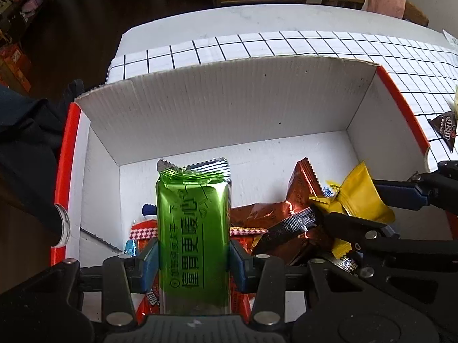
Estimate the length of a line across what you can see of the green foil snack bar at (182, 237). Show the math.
Physical size: about 3.8 cm
Opposite edges: (158, 238), (228, 237)
Apparent size = sqrt((228 - 158)^2 + (238 - 237)^2) = 70 px
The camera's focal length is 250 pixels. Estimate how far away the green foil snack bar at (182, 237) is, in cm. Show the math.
Distance from the camera = focal length * physical size / apparent size = 250 * 3.8 / 70 = 13.6 cm
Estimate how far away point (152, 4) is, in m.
1.85
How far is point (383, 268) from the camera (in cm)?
8.3
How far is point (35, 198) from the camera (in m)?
0.58
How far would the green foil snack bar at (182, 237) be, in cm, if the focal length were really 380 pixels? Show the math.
Distance from the camera = focal length * physical size / apparent size = 380 * 3.8 / 70 = 20.6 cm
